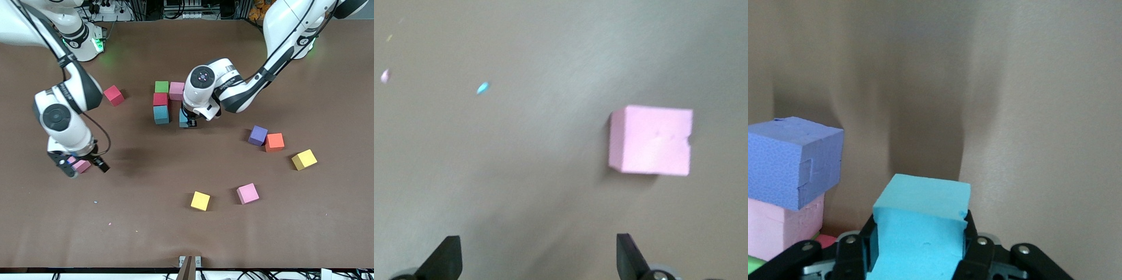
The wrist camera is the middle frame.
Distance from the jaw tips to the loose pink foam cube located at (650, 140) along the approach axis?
3.3 inches.
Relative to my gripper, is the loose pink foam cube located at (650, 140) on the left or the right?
Right.
